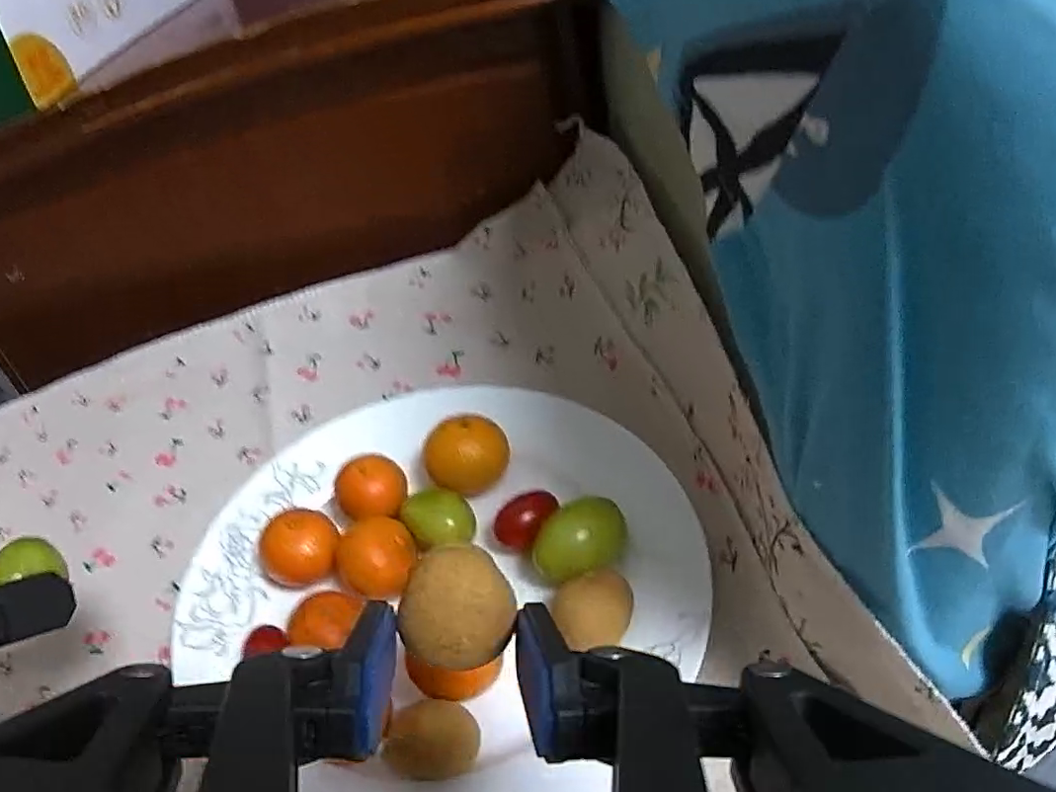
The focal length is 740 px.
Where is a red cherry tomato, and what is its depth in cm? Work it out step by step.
Location: (519, 520)
Edge pixels: (503, 546), (541, 491)
Size in pixels = √((541 - 503)² + (546 - 491)²) = 67 px
Actual size ≈ 2.5 cm
Distance = focal length · actual size / size in pixels = 740 · 2.5 / 67 = 27.6 cm
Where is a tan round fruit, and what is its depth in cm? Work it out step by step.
Location: (458, 604)
Edge pixels: (444, 668), (473, 545)
Size in pixels = √((473 - 444)² + (668 - 545)²) = 126 px
Actual size ≈ 2.6 cm
Distance = focal length · actual size / size in pixels = 740 · 2.6 / 126 = 15.3 cm
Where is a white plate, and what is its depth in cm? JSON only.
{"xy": [568, 448], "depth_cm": 30.2}
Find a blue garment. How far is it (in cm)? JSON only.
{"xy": [941, 235], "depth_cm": 10.4}
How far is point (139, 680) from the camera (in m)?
0.09
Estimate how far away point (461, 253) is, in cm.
41.3
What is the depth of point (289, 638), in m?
0.25
